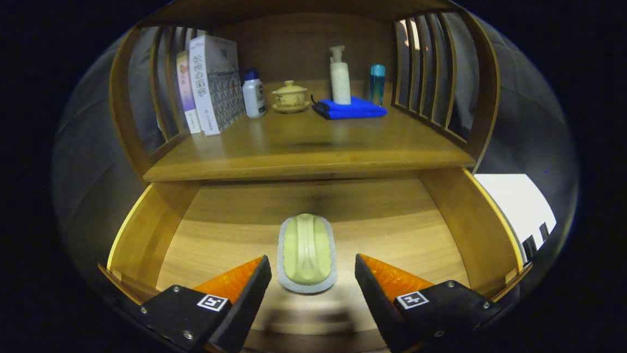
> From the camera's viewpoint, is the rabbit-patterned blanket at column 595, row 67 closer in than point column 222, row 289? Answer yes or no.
no rabbit-patterned blanket in view
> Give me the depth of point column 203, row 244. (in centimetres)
23.6
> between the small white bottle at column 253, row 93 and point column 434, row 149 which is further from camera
small white bottle at column 253, row 93
